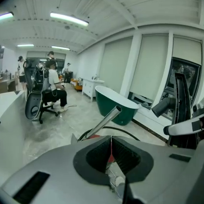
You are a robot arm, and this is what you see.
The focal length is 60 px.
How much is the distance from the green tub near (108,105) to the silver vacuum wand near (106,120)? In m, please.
approx. 1.151m
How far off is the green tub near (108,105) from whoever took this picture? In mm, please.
approx. 1424mm
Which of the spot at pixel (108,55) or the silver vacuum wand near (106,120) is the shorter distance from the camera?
the silver vacuum wand near (106,120)
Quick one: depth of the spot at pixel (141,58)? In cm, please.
approx. 139.3cm
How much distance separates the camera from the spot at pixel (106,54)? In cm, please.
approx. 246.2cm
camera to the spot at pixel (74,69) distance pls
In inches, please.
approx. 203.0in
